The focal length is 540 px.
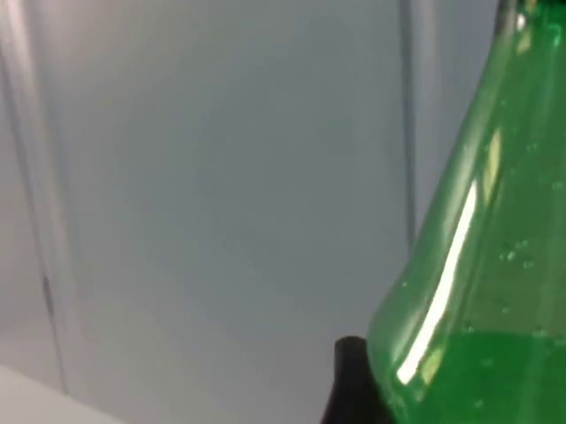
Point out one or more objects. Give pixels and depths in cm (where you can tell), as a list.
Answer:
- grey partition wall [220, 177]: 39.2 cm
- green bottle wall [481, 291]

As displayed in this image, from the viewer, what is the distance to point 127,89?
42.1 cm

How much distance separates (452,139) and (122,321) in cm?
34.7

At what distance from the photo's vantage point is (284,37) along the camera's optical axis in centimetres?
33.4

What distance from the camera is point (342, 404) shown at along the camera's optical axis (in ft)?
0.275

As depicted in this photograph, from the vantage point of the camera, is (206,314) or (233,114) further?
(206,314)

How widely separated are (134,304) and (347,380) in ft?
1.385

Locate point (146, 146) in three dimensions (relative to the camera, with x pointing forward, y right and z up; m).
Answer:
(0.425, -0.107, 0.064)

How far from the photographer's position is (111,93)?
0.432 meters

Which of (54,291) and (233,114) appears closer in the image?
(233,114)

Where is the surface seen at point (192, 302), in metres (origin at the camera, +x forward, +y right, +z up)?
(0.443, -0.074, -0.062)

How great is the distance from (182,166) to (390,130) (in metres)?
0.170

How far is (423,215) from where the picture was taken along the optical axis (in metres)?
0.314

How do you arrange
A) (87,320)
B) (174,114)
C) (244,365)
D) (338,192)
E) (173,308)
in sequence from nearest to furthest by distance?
(338,192), (174,114), (244,365), (173,308), (87,320)

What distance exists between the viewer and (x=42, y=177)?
513 mm

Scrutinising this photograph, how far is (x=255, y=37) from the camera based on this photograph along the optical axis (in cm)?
34.5

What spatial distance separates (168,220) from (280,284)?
0.112 meters

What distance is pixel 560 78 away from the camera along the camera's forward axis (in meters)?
0.265
